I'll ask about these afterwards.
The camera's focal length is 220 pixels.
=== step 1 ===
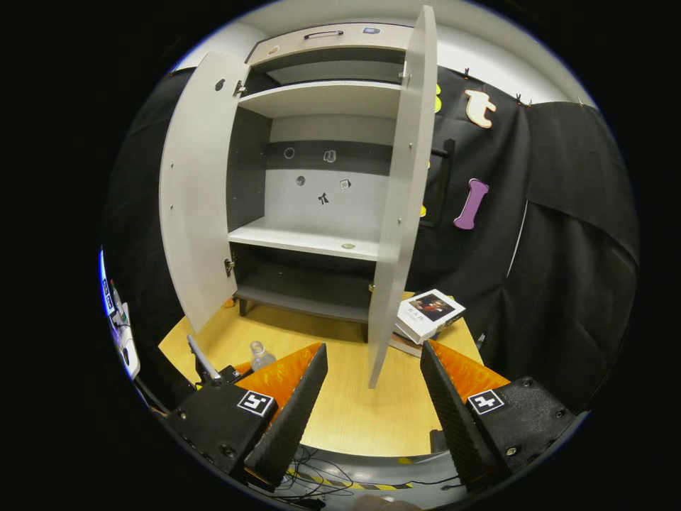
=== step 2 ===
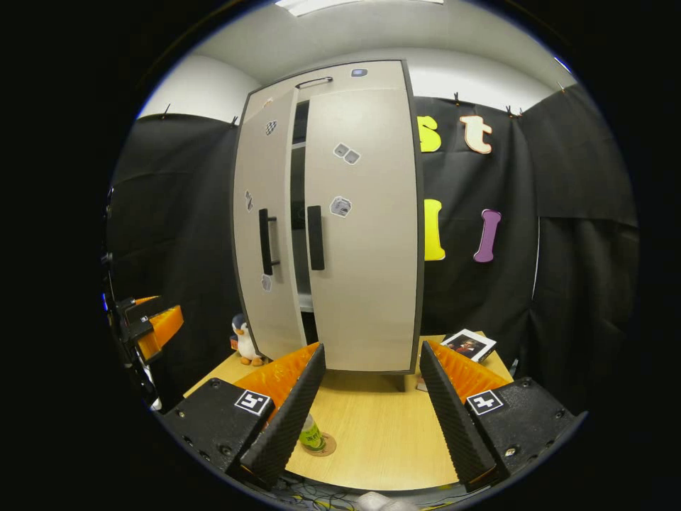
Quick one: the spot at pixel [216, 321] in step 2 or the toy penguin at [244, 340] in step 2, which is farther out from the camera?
The spot at pixel [216, 321] in step 2.
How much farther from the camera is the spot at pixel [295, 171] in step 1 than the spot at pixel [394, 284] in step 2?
208mm.
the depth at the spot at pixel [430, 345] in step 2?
Approx. 129mm.
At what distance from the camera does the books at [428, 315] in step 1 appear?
Approx. 591mm.
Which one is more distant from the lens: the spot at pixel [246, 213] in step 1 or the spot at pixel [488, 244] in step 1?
The spot at pixel [488, 244] in step 1.
